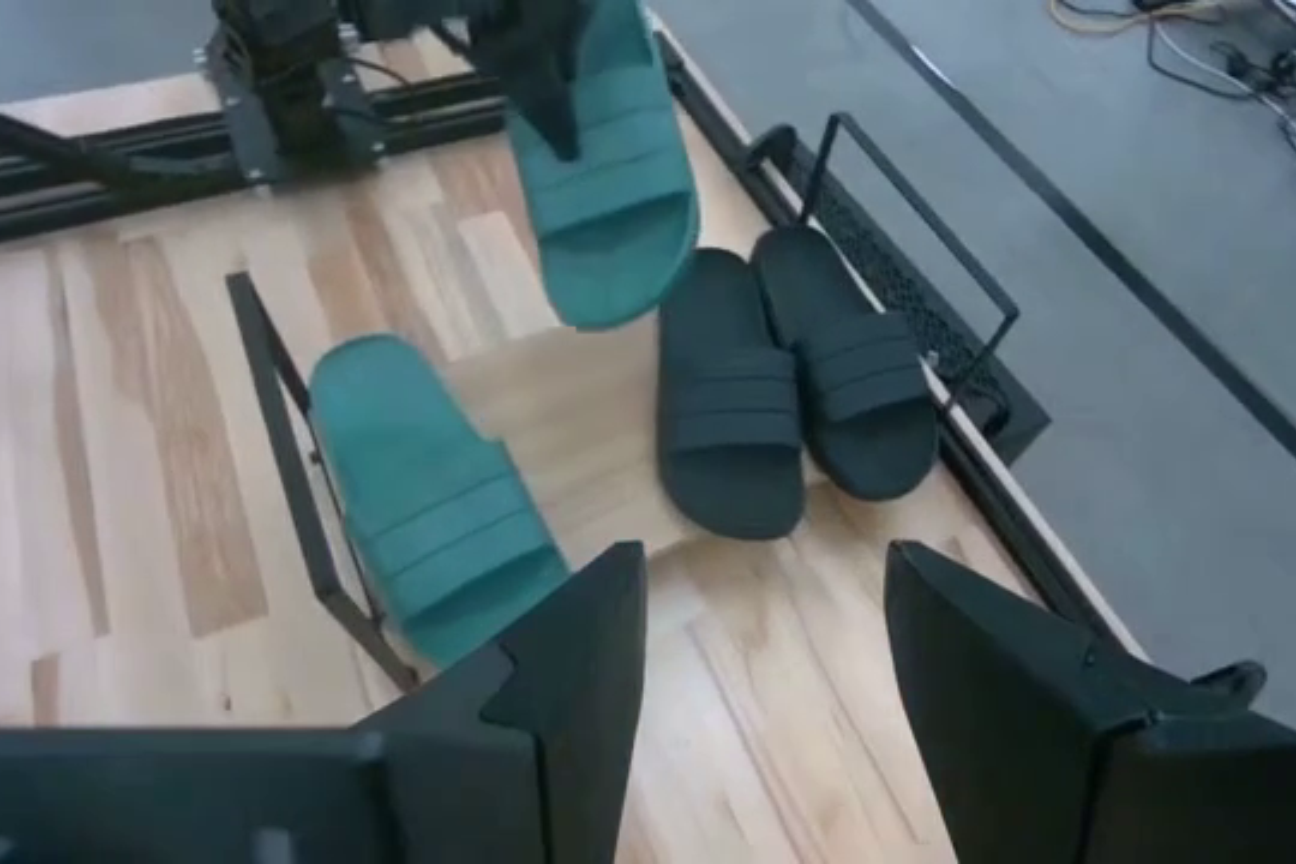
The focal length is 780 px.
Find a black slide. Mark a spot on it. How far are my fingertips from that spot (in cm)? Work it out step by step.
Where the fingertips would meet: pixel (770, 567), depth ≈ 10.9 cm
Black slide: pixel (730, 428), depth ≈ 50.1 cm
Ahead = object depth - fingertip depth = 50.1 - 10.9 = 39.2 cm
Right of the fingertips ≈ 1.2 cm
Down from the fingertips ≈ -2.2 cm
Distance = √(ahead² + right² + down²) = √(39.2² + 1.2² + (-2.2)²) = 39.3 cm
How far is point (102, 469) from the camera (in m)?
0.544
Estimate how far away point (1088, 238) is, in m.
2.058
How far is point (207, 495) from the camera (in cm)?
54.2
